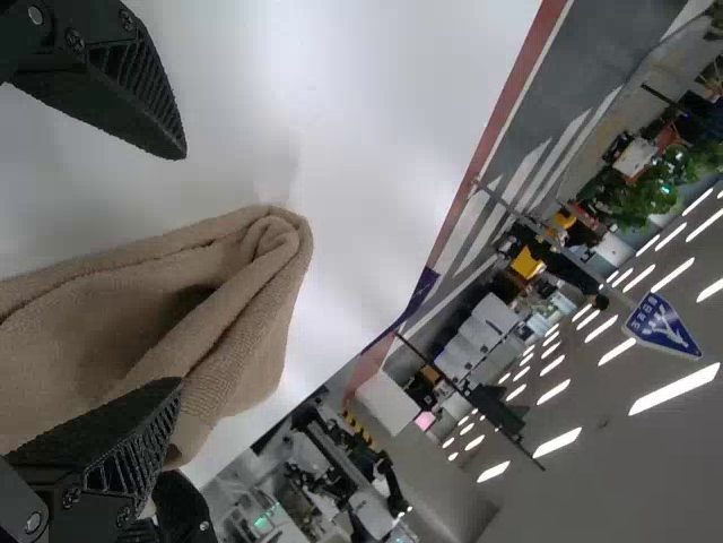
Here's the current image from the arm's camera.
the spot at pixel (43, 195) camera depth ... 19.4 cm
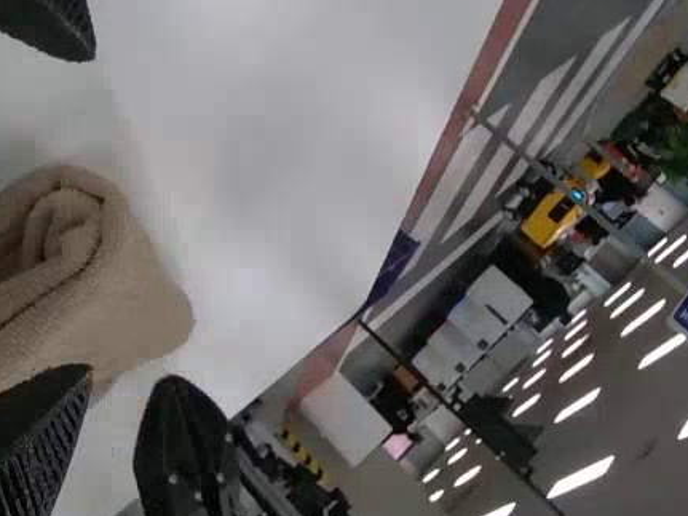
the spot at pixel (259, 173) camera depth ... 40.5 cm
